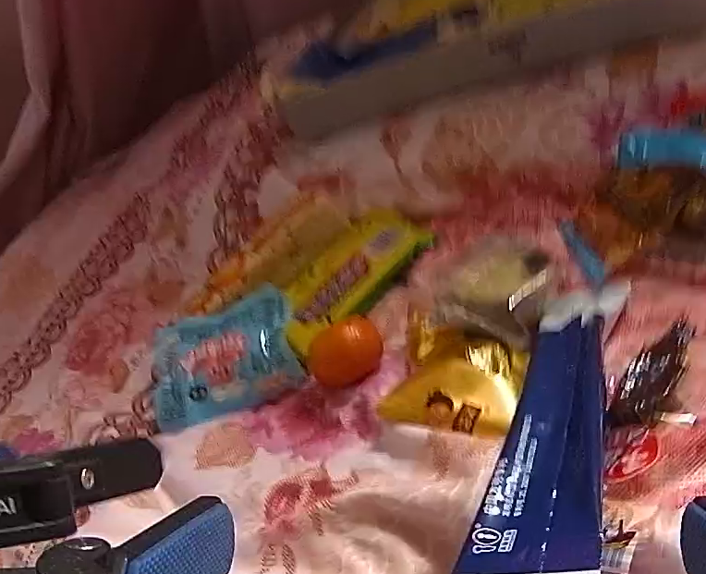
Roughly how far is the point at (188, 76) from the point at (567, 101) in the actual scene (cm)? ~61.9 centimetres.
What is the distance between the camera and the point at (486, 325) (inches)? ~11.9 inches.
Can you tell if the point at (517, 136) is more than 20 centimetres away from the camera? Yes.
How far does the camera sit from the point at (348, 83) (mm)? ~441 millimetres.
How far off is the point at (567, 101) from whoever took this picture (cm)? ~37.7 centimetres.
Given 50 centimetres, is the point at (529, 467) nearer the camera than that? Yes.
